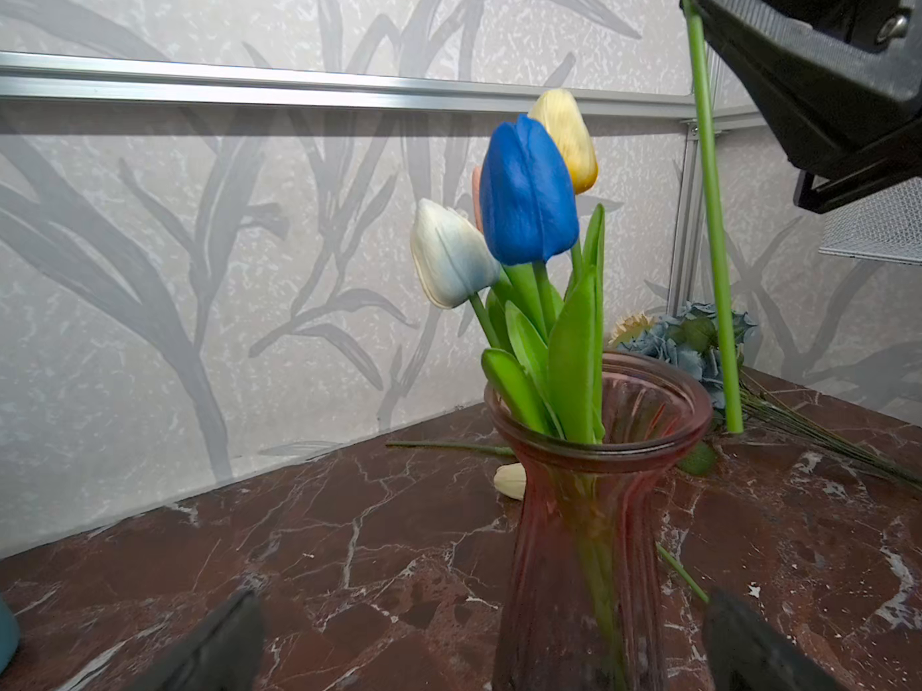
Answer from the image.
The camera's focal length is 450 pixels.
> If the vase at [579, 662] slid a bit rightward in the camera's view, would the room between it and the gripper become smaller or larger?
larger
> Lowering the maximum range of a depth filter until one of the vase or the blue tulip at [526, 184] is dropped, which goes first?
the vase
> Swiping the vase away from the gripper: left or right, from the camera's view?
right
